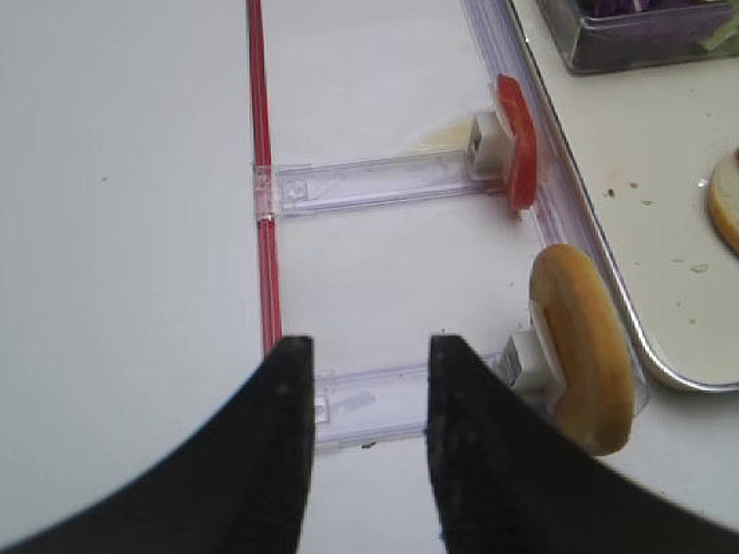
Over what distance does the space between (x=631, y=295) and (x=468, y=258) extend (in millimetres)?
90

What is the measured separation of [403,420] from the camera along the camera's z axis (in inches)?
13.13

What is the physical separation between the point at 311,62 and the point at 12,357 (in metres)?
0.267

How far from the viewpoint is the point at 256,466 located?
0.076 meters

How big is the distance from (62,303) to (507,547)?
356mm

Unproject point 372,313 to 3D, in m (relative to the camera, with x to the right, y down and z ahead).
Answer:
(0.001, 0.020, 0.363)

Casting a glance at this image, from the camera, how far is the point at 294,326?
1.180ft

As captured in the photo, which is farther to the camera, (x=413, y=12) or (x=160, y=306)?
(x=413, y=12)

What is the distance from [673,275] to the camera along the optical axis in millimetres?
369

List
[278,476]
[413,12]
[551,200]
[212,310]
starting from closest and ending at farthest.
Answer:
[278,476] → [212,310] → [551,200] → [413,12]

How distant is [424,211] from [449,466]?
303mm

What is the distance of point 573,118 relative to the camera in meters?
0.428

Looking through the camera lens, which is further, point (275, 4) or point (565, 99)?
point (275, 4)

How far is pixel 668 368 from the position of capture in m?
0.322

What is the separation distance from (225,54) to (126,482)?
29.6cm

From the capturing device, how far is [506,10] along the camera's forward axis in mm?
482

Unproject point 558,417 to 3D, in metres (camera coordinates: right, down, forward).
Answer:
(0.088, 0.066, 0.315)

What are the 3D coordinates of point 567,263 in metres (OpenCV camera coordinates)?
(0.084, -0.006, 0.278)

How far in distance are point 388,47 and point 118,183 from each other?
209 millimetres

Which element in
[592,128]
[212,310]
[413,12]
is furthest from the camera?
[413,12]

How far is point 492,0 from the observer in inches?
19.22

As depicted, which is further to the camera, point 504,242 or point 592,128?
point 592,128

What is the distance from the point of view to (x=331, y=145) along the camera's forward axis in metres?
0.423
